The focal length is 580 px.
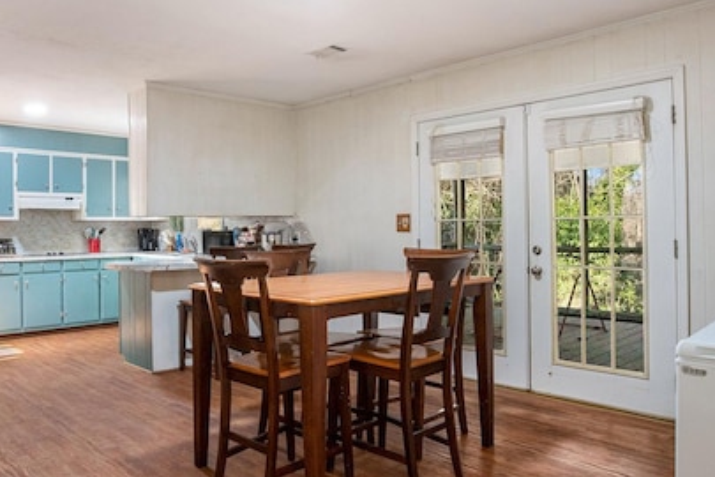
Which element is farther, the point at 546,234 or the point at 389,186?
the point at 389,186

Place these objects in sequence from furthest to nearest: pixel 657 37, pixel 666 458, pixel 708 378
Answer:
pixel 657 37, pixel 666 458, pixel 708 378

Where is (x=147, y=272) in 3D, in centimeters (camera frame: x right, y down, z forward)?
(-178, 29, 474)

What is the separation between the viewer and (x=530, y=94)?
4272 millimetres

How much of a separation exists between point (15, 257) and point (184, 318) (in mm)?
2576

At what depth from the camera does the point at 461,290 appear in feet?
9.11

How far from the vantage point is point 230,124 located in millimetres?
5517

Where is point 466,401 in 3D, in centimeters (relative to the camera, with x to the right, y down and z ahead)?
(71, 109, 402)

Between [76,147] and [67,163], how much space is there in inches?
9.3

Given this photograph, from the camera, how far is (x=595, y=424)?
3.68 metres

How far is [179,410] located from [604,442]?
2.52 meters

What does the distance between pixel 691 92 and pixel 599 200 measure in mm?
788

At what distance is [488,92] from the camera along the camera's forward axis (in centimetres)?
450

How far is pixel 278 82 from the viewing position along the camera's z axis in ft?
16.6

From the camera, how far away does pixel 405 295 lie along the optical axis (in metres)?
2.73

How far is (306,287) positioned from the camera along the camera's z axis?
9.16 feet

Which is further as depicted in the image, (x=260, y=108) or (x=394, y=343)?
(x=260, y=108)

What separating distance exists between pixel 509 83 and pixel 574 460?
2.57 metres

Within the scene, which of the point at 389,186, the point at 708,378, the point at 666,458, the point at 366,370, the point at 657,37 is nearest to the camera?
the point at 708,378

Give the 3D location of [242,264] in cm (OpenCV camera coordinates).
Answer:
(-46, 10, 227)

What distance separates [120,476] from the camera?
2.70m

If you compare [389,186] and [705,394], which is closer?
[705,394]

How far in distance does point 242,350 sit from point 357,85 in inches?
133
